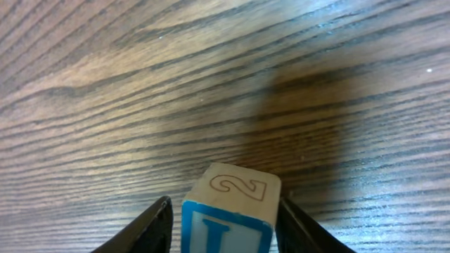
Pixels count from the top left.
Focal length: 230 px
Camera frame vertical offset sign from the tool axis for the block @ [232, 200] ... up
